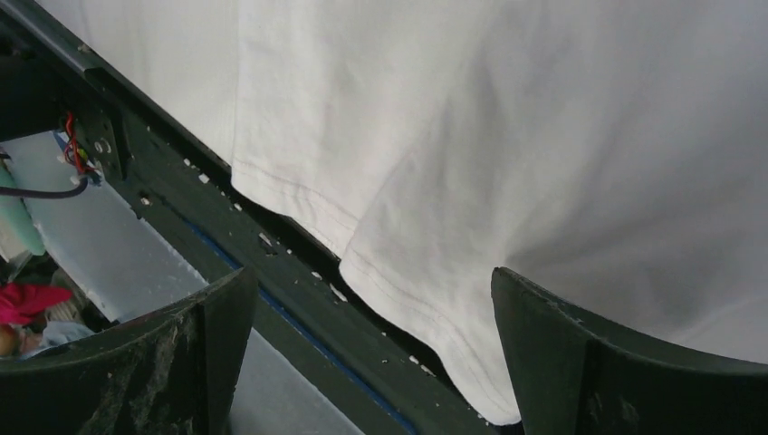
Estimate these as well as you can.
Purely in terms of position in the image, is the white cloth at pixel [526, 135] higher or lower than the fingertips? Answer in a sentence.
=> The white cloth at pixel [526, 135] is higher in the image.
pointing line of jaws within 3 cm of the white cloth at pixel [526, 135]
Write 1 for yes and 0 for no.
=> 0
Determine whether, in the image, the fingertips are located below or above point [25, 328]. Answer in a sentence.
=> In the image, the fingertips are above point [25, 328].
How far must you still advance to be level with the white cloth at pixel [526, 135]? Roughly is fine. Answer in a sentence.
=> Measured along the approach axis, the fingertips are short of the white cloth at pixel [526, 135] by 2 cm.
